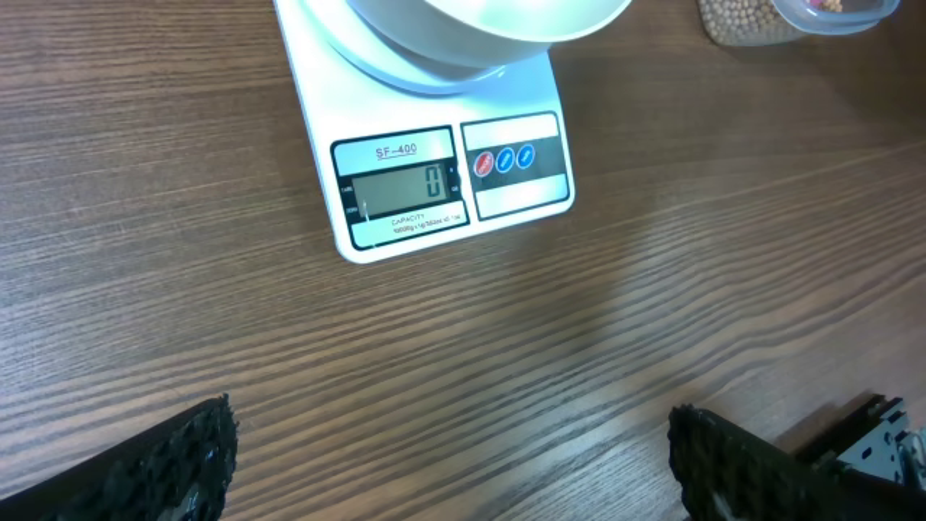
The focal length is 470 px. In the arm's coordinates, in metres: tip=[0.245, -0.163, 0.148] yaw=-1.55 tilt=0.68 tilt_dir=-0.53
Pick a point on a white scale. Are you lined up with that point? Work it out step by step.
White scale: pixel (439, 136)
Going straight down, the gripper lands at: (337, 356)
Offset right in the picture ~ 0.044 m
Offset up in the picture ~ 0.117 m
Picture right, in the arm's axes = (cos(yaw), sin(yaw)) = (cos(-1.55), sin(-1.55)) = (0.021, -1.000)
Picture up, in the arm's axes = (-sin(yaw), cos(yaw)) = (1.000, 0.021)
Move = offset right * picture right + offset up * picture up = 0.044 * (0.021, -1.000) + 0.117 * (1.000, 0.021) = (0.118, -0.042) m
Goal = tip + move = (0.245, -0.163) + (0.118, -0.042) = (0.363, -0.205) m
Length of the move = sqrt(0.118**2 + (-0.042)**2) = 0.125 m
Lined up (within 0.02 m)? 0.125 >= 0.02, so no
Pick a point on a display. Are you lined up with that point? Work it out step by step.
Display: pixel (394, 190)
Going straight down, the gripper lands at: (337, 356)
Offset right in the picture ~ 0.022 m
Offset up in the picture ~ 0.086 m
Picture right, in the arm's axes = (cos(yaw), sin(yaw)) = (cos(-1.55), sin(-1.55)) = (0.021, -1.000)
Picture up, in the arm's axes = (-sin(yaw), cos(yaw)) = (1.000, 0.021)
Move = offset right * picture right + offset up * picture up = 0.022 * (0.021, -1.000) + 0.086 * (1.000, 0.021) = (0.086, -0.020) m
Goal = tip + move = (0.245, -0.163) + (0.086, -0.020) = (0.331, -0.183) m
Length of the move = sqrt(0.086**2 + (-0.020)**2) = 0.088 m
Lined up (within 0.02 m)? 0.088 >= 0.02, so no
